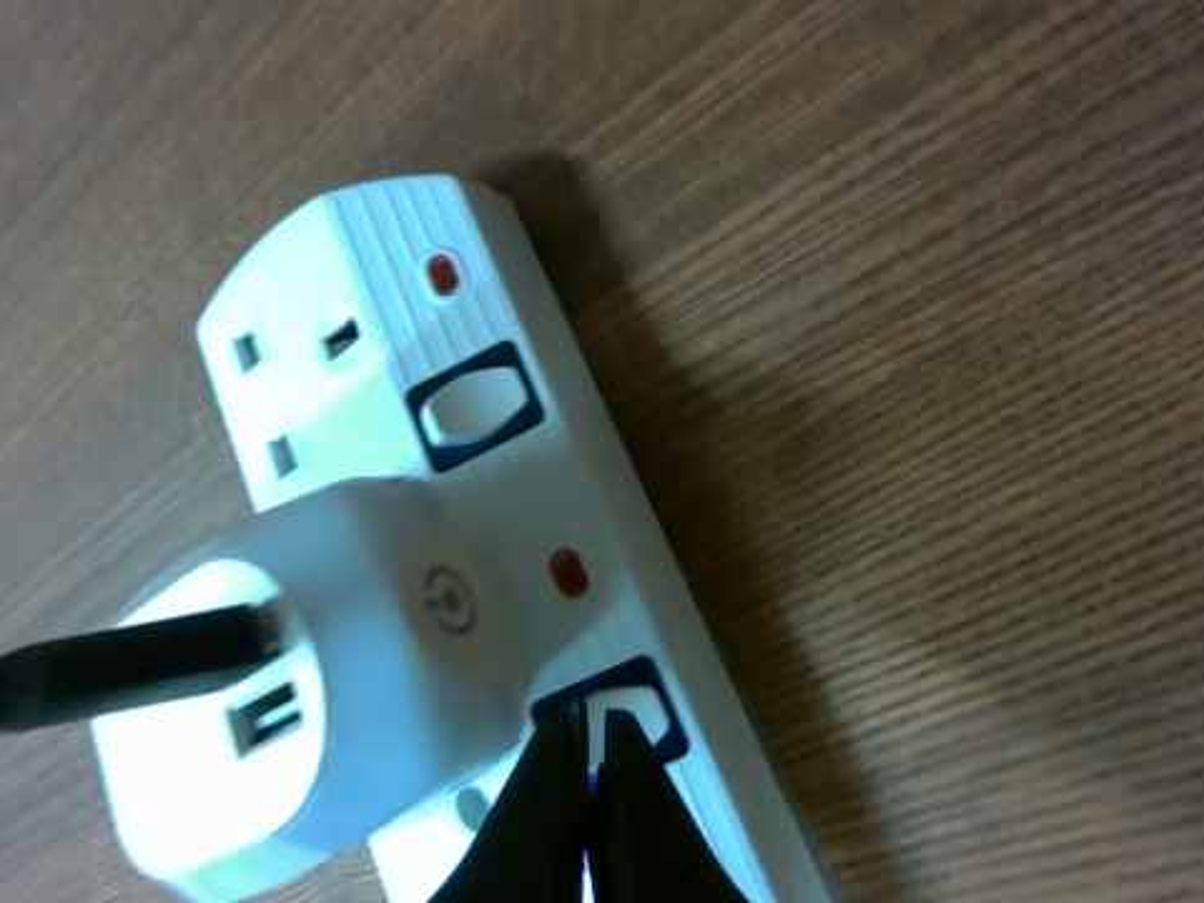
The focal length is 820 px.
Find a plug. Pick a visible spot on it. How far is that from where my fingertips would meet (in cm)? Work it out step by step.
Where the fingertips would meet: pixel (590, 748), depth ≈ 9.5 cm
Plug: pixel (262, 768), depth ≈ 9.9 cm
Forward = object depth - fingertip depth = 9.9 - 9.5 = 0.4 cm
Right of the fingertips ≈ -4.0 cm
Down from the fingertips ≈ 0.4 cm
Total distance = √(forward² + right² + down²) = √(0.4² + (-4.0)² + 0.4²) = 4.0 cm
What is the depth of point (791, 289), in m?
0.13
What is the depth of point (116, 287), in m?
0.22
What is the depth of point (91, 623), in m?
0.22
